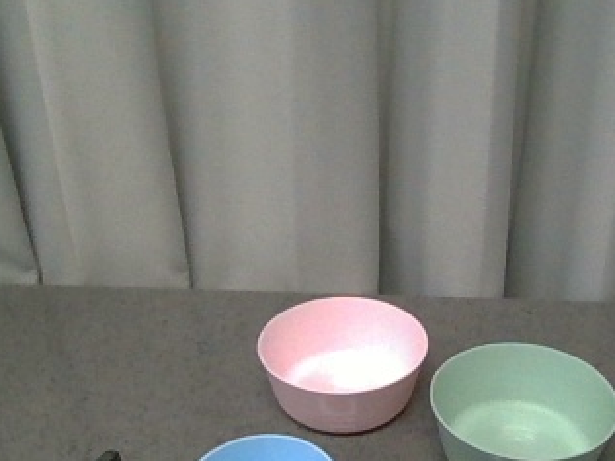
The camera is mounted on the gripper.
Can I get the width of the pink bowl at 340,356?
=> About 11.3 cm
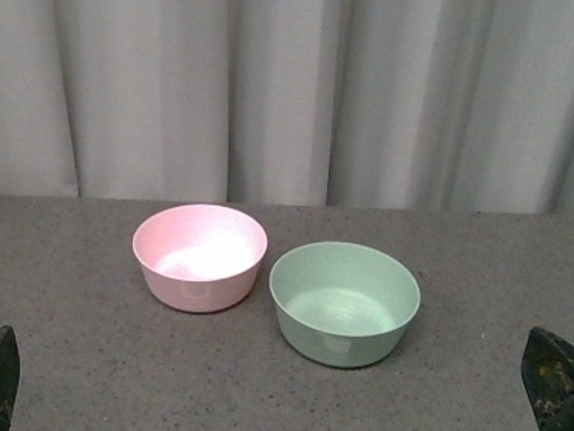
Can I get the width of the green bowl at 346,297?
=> About 11.5 cm
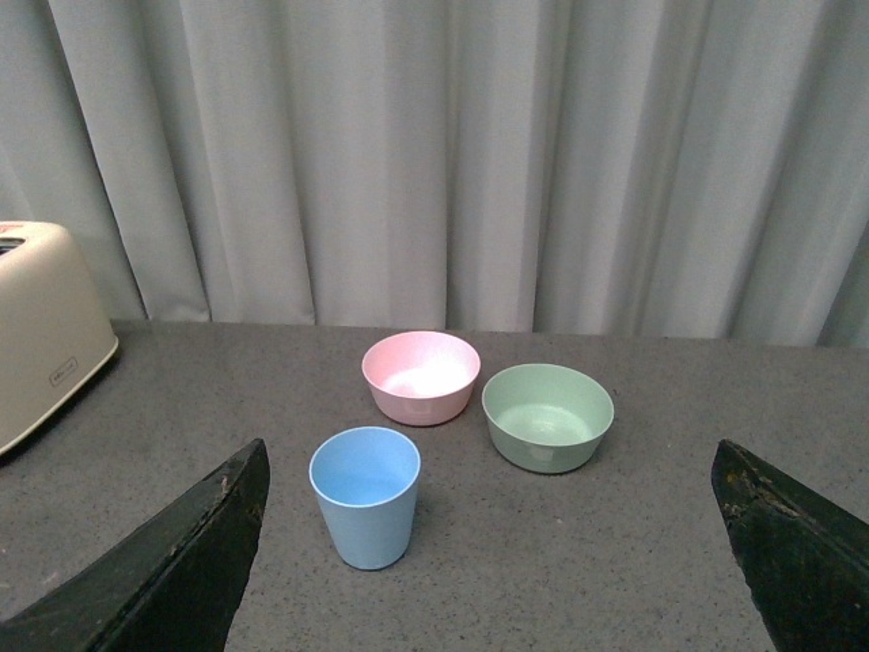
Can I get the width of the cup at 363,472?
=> About 6.6 cm
